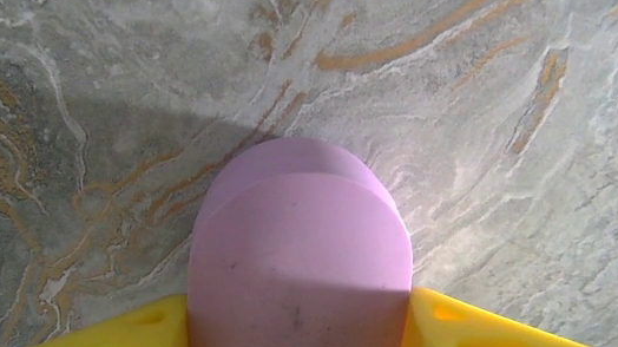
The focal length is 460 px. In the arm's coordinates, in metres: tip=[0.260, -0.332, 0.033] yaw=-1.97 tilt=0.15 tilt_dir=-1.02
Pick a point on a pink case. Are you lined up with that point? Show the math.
Pink case: pixel (298, 292)
Spot straight below the gripper: (294, 318)
Offset right in the picture ≈ 0.000 m
Offset up in the picture ≈ 0.014 m
Picture right, in the arm's axes = (cos(yaw), sin(yaw)) = (cos(-1.97), sin(-1.97)) = (-0.389, -0.921)
Picture up, in the arm's axes = (-sin(yaw), cos(yaw)) = (0.921, -0.389)
Move = offset right × picture right + offset up × picture up = 0.000 × (-0.389, -0.921) + 0.014 × (0.921, -0.389) = (0.013, -0.005) m
New position = tip + move = (0.260, -0.332) + (0.013, -0.005) = (0.273, -0.337) m
Length of the move = √(0.013² + (-0.005)²) = 0.014 m
Lined up (within 0.02 m)? 0.014 < 0.02, so yes
